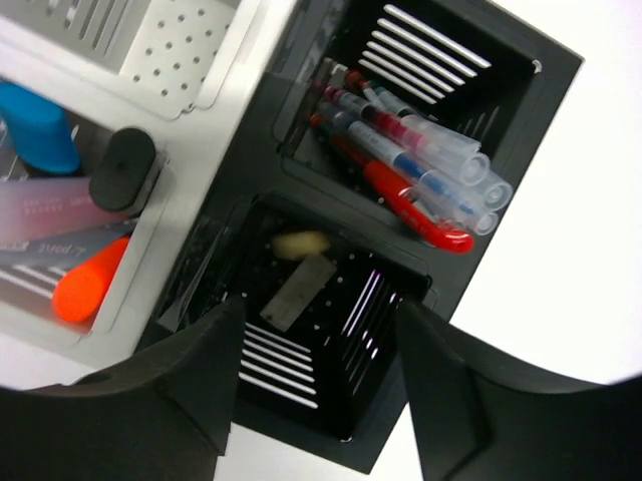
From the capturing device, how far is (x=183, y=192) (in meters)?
0.14

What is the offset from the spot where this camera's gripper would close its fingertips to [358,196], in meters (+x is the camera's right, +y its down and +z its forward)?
(0.014, -0.041, -0.001)

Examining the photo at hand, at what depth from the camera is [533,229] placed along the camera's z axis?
0.29 meters

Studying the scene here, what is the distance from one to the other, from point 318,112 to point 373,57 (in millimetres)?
45

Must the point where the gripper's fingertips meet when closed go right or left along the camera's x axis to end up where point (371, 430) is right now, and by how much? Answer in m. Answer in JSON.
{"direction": "right", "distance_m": 0.021}

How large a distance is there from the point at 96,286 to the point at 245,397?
7.0 cm

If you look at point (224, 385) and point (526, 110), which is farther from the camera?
point (526, 110)

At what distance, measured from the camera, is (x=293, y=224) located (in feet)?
0.79

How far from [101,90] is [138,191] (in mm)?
57

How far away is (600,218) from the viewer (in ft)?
0.96

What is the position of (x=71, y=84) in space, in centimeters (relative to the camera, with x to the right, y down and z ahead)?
(-8.7, -5.4, 13.4)

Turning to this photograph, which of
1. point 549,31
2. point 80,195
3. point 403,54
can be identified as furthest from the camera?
point 549,31

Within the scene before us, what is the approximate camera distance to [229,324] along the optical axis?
0.405 feet

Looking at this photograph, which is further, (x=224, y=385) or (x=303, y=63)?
(x=303, y=63)

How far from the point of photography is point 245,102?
0.465 ft

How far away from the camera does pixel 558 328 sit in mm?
301

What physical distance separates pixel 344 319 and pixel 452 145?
0.484ft

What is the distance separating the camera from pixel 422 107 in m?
0.24

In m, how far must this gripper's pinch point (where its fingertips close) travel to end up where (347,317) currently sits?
0.10

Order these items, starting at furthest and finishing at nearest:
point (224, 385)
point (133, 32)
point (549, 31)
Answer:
point (549, 31), point (133, 32), point (224, 385)

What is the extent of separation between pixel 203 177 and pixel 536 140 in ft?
0.42

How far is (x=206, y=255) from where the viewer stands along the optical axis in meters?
0.15

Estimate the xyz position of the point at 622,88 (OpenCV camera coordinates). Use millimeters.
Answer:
(216, -113, 284)

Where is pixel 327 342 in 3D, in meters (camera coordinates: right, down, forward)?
(0.001, 0.063, 0.252)

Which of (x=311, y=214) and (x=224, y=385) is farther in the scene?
(x=311, y=214)

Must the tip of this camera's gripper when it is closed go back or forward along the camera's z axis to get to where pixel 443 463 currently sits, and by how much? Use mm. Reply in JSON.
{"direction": "back", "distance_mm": 55}
